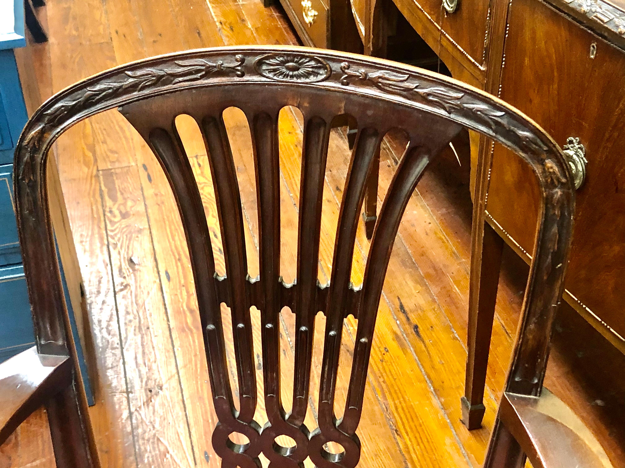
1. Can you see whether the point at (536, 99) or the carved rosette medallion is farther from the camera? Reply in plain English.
Given the point at (536, 99) and the carved rosette medallion, the farther one from the lens is the point at (536, 99).
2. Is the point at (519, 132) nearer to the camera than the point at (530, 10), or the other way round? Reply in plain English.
Looking at the point at (530, 10) and the point at (519, 132), what sits nearer the lens is the point at (519, 132).
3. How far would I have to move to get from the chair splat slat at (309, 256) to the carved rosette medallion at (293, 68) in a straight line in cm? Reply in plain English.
The chair splat slat at (309, 256) and the carved rosette medallion at (293, 68) are 25 cm apart.
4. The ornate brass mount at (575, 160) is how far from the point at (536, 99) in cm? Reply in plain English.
The actual distance between the point at (536, 99) and the ornate brass mount at (575, 160) is close to 12 cm.
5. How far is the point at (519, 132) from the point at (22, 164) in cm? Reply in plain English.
A string stretched from the point at (519, 132) to the point at (22, 164) would measure 57 cm.
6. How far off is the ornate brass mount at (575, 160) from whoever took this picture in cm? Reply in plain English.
The camera depth at the ornate brass mount at (575, 160) is 135 cm.
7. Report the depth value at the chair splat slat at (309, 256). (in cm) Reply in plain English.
From where the picture was taken, the chair splat slat at (309, 256) is about 122 cm away.
